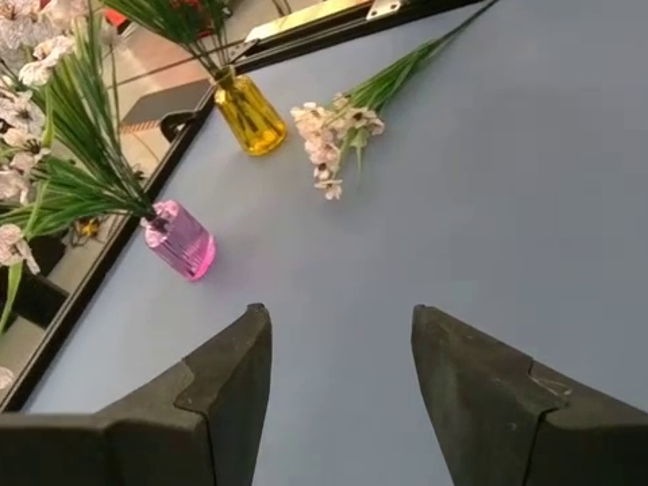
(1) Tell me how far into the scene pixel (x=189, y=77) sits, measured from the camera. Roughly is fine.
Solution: ~3.56 metres.
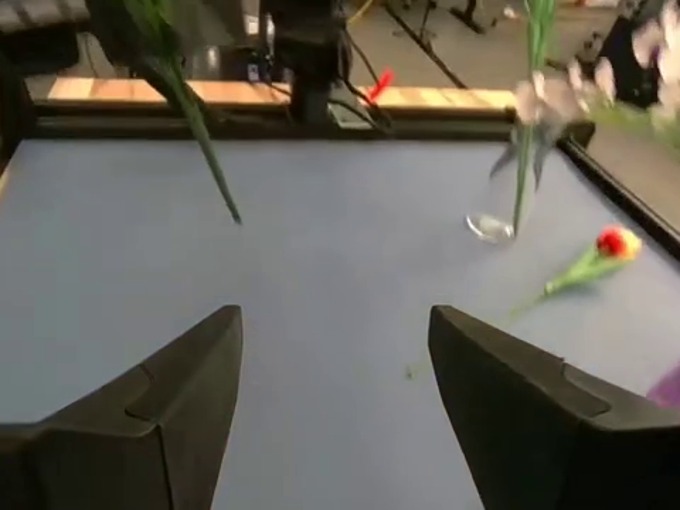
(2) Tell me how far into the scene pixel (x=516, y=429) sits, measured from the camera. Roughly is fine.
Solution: ~0.08 metres.
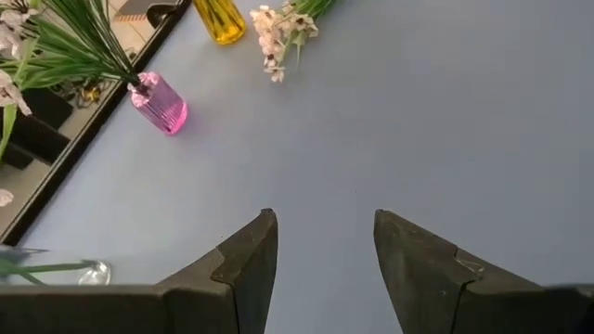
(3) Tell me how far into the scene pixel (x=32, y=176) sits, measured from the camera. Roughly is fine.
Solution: ~2.15 metres.
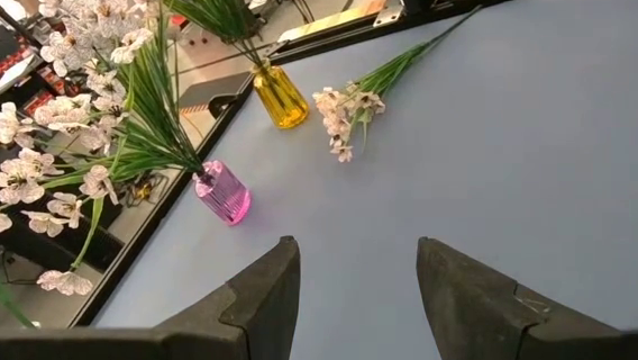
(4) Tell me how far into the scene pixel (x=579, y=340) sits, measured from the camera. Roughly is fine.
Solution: ~0.05 metres.
